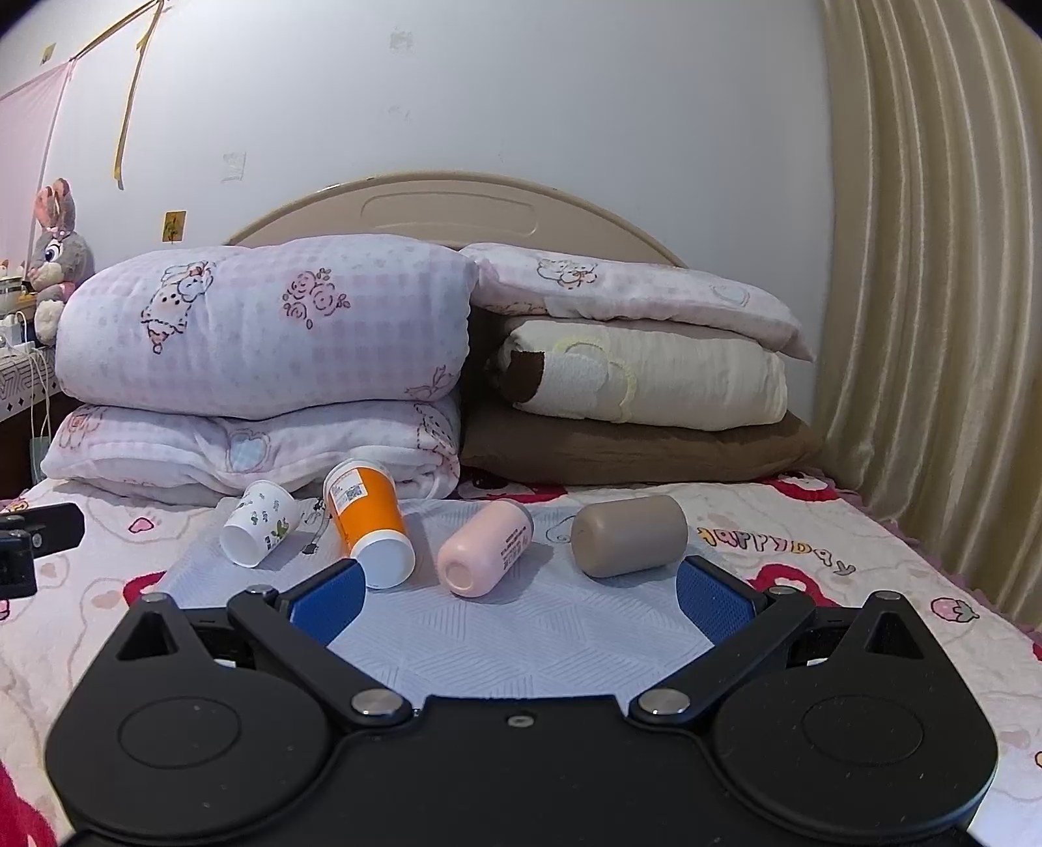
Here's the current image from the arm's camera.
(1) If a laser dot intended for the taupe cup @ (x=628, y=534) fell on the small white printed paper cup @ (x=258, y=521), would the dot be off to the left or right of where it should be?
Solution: left
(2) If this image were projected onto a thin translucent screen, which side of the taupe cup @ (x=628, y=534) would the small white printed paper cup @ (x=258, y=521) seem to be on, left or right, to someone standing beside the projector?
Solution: left
